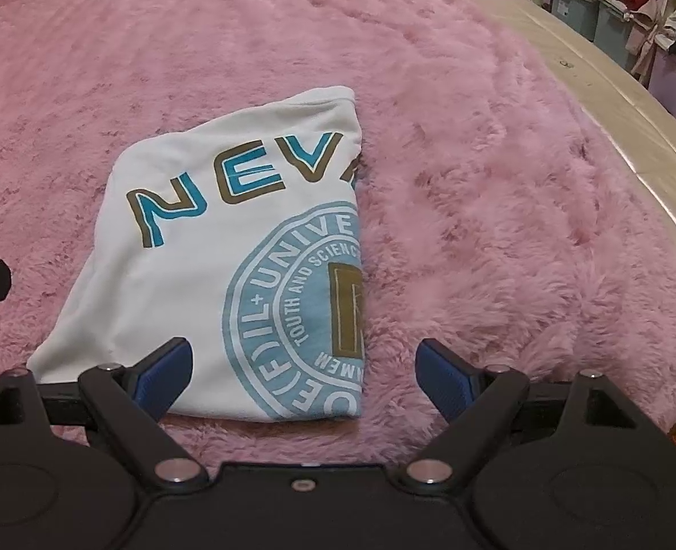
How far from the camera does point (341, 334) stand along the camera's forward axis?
280mm

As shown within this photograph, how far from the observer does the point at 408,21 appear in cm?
62.7

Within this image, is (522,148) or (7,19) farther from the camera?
(7,19)

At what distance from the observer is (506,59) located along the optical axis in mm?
545

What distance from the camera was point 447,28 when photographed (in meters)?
0.624

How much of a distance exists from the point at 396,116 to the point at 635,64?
69.56 inches

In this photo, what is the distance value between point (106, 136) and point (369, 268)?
0.367 meters

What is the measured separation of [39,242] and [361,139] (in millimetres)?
346

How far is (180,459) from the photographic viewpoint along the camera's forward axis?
2.36 inches

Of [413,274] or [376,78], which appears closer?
[413,274]

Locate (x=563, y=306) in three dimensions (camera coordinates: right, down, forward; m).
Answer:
(0.171, 0.026, 0.291)

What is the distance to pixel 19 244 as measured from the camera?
0.346 meters

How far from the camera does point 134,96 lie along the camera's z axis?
0.503 metres

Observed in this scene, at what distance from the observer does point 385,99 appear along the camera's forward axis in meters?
0.465

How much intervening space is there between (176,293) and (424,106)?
1.080 ft

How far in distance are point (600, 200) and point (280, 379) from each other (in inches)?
13.47

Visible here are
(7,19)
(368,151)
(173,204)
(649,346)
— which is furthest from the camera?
(7,19)

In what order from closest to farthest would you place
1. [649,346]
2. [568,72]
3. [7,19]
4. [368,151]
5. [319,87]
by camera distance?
[649,346], [368,151], [319,87], [568,72], [7,19]

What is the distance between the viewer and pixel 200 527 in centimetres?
4.7

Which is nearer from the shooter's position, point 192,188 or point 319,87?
point 192,188

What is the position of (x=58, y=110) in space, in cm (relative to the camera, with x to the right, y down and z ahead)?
(-40.7, -23.8, 49.3)

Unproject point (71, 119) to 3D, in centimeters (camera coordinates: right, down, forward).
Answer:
(-36.5, -21.1, 47.6)

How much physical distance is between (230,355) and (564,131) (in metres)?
0.430
